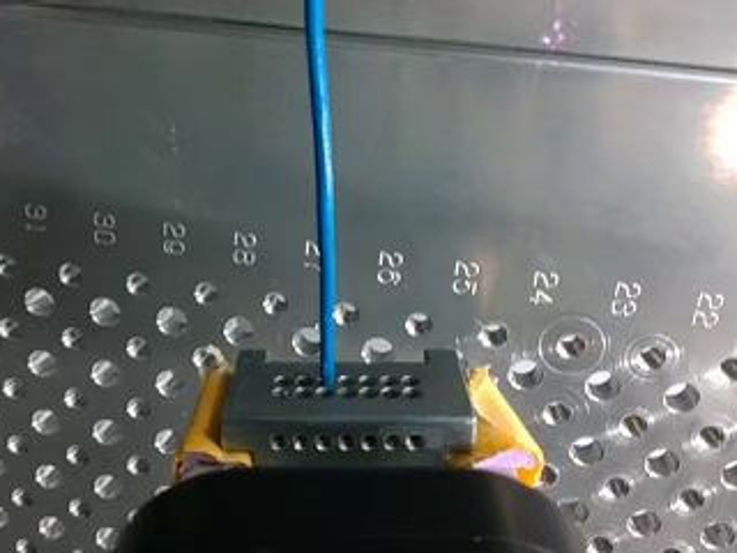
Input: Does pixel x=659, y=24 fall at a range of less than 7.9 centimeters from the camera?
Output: No
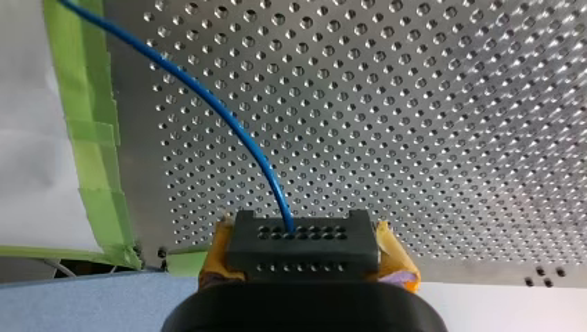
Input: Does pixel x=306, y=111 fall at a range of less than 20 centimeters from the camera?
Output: No
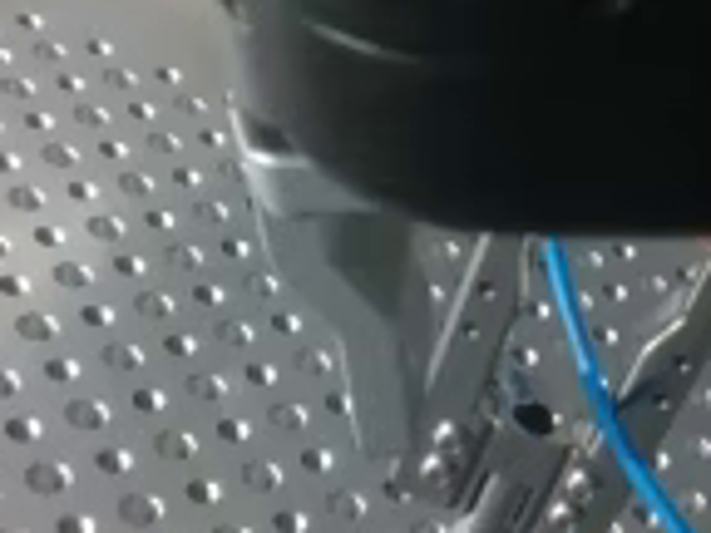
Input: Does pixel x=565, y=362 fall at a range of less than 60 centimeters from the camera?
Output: Yes
